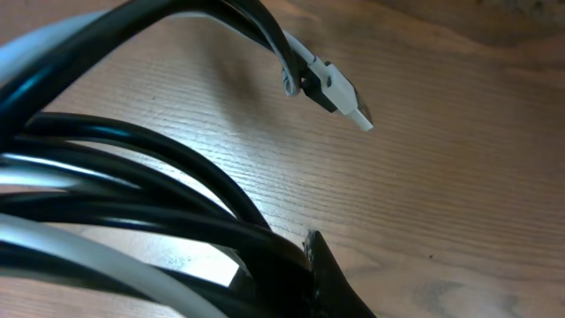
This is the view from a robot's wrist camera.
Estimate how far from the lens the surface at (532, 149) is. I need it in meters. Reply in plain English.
The distance between the lens and the surface at (532, 149) is 0.223 metres.
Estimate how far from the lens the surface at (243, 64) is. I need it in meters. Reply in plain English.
The distance between the lens and the surface at (243, 64) is 0.204 metres.
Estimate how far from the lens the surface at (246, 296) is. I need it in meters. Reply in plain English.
The distance between the lens and the surface at (246, 296) is 0.061 metres.
